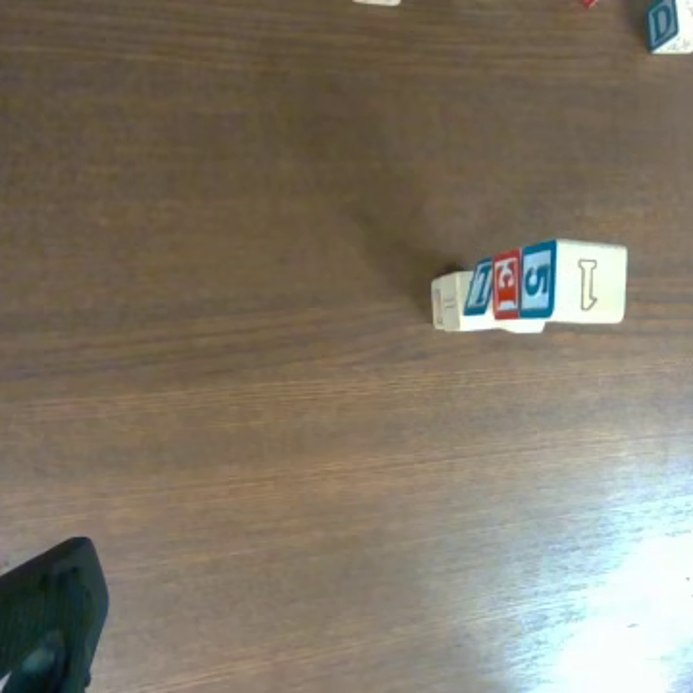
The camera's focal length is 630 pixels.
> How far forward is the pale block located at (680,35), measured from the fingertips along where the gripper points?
36.2 centimeters
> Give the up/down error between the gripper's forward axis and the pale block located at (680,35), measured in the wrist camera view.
7.7 centimeters up
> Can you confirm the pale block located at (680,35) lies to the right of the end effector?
Yes
